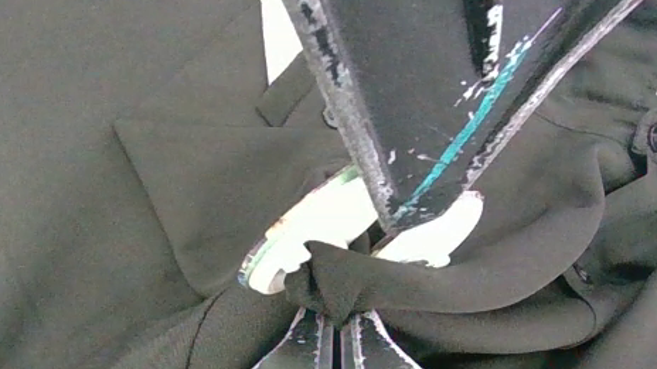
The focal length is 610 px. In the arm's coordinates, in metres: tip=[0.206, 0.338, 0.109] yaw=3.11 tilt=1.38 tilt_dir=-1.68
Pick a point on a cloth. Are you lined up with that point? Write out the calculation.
Cloth: pixel (58, 156)
Going straight down, the gripper lands at: (338, 301)
Offset right in the image ≈ -0.082 m
Offset up in the image ≈ 0.084 m
Image right, in the arm's axes = (cos(yaw), sin(yaw)) = (cos(3.11), sin(3.11)) = (-1.000, 0.032)
Image up, in the arm's axes = (-sin(yaw), cos(yaw)) = (-0.032, -1.000)
Move = offset right × image right + offset up × image up = -0.082 × (-1.000, 0.032) + 0.084 × (-0.032, -1.000) = (0.079, -0.087) m
Target = tip + move = (0.206, 0.338) + (0.079, -0.087) = (0.285, 0.251) m
Distance to move = √(0.079² + (-0.087)²) = 0.118 m
Lined up (within 0.02 m)? 0.118 ≥ 0.02, so no
